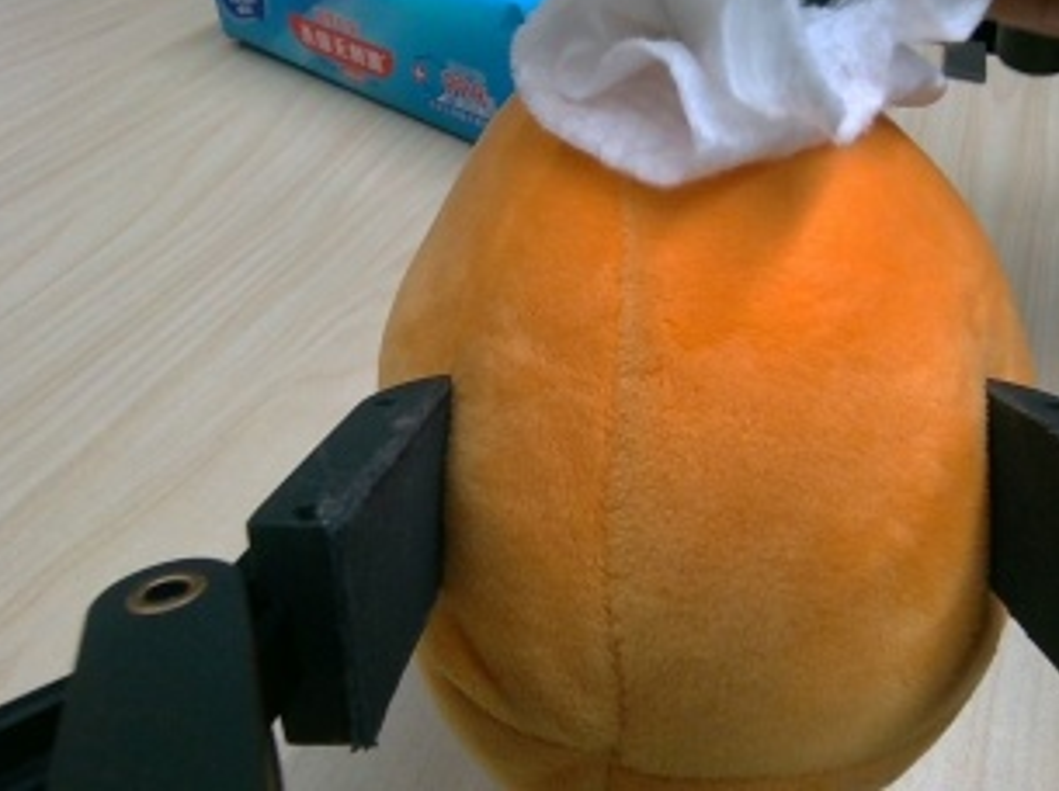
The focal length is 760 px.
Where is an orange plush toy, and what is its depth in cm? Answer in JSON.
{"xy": [720, 341], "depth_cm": 7.6}
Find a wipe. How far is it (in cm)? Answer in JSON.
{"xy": [689, 74], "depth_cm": 7.7}
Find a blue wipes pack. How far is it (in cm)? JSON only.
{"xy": [401, 26], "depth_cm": 28.7}
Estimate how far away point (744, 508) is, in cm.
7.4
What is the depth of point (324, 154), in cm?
30.1
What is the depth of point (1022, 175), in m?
0.319
